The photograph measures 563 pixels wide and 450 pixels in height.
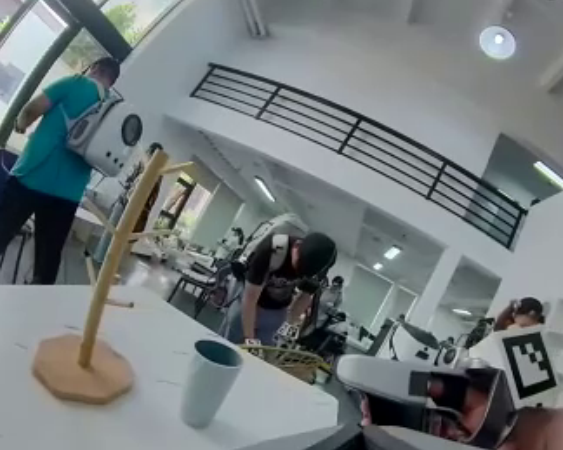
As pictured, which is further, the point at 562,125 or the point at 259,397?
the point at 562,125

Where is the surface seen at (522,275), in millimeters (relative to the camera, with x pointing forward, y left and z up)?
(2238, -2805, -445)

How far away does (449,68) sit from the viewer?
3608mm

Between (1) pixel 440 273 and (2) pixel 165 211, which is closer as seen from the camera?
(1) pixel 440 273

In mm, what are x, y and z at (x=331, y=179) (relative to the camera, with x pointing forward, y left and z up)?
(3755, -672, 650)

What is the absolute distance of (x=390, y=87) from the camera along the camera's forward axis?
150.92 inches

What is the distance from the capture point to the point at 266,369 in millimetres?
638

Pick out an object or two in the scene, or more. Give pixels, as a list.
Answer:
- tree (105,299)

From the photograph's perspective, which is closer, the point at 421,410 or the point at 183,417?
the point at 421,410

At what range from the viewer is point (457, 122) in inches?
135.28

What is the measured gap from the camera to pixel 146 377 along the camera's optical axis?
1.320 ft

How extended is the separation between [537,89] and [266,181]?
5.18m

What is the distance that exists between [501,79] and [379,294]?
444.1 centimetres

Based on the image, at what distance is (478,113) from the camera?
3.36 metres

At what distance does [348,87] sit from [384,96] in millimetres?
576

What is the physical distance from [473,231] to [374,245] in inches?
73.35

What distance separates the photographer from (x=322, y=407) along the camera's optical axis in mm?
536

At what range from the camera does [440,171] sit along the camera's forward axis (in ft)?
10.96
